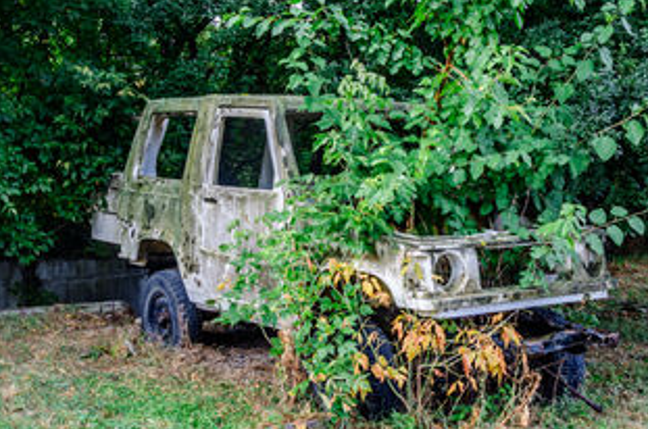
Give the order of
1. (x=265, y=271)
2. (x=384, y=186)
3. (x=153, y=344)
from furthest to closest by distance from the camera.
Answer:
(x=153, y=344) > (x=265, y=271) > (x=384, y=186)

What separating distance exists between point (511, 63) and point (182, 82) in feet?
18.0

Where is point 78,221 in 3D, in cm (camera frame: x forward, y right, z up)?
(880, -262, -7)

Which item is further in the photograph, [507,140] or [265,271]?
[265,271]

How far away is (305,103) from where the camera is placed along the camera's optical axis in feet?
16.7

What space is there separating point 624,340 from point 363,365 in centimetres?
384

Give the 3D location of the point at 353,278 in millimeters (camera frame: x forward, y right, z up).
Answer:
(5152, 171, -377)

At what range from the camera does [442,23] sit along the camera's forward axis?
16.8 feet

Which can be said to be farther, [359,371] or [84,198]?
[84,198]

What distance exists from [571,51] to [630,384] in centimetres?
270

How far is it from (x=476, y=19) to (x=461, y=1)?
0.20 metres

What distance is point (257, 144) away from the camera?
6.47 m

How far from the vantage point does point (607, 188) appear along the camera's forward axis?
6795mm

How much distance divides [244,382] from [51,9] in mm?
4474

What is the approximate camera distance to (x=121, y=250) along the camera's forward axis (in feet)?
25.2

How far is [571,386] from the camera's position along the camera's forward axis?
5.77 metres

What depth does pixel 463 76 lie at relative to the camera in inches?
185

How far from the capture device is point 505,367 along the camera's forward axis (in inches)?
191

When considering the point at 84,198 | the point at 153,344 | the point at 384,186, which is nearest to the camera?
the point at 384,186

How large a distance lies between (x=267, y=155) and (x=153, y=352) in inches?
76.2

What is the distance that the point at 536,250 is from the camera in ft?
15.8

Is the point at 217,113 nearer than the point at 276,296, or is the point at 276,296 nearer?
the point at 276,296

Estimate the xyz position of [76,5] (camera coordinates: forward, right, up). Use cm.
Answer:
(842, -258, 218)
